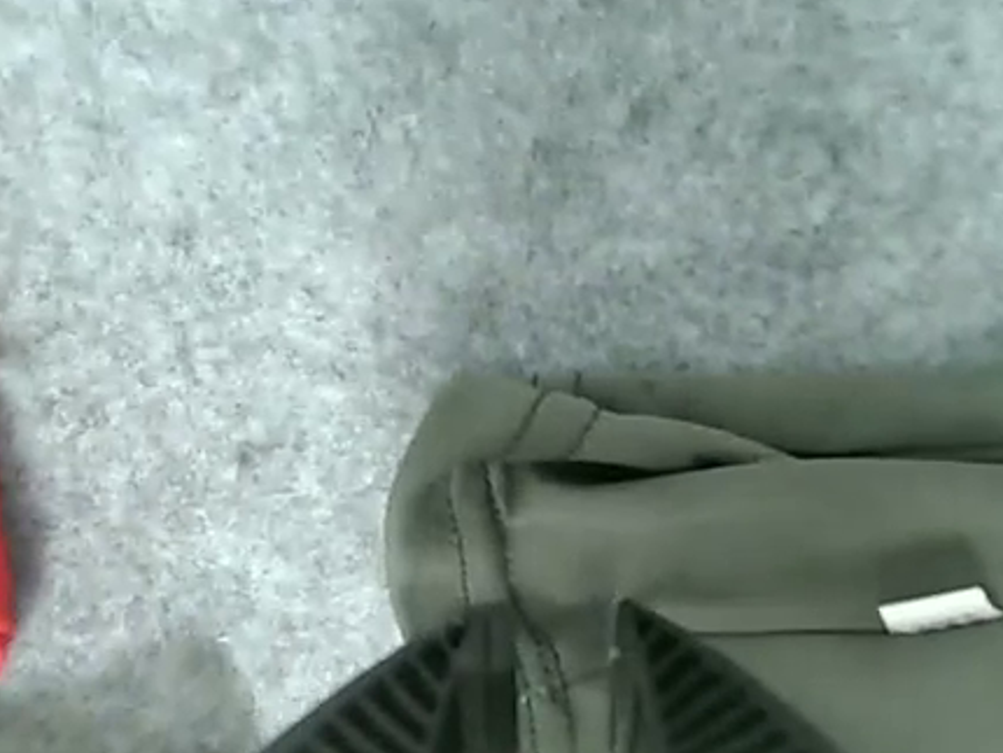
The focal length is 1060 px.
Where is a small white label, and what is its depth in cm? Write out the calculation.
Pixel: (936, 609)
Edge pixels: (882, 622), (990, 601)
Size in pixels = √((990 - 882)² + (622 - 601)²) = 110 px
Actual size ≈ 1.6 cm
Depth = focal length · actual size / size in pixels = 1060 · 1.6 / 110 = 15.4 cm
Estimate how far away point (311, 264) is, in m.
0.17
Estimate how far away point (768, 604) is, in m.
0.16
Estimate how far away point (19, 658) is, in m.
0.19
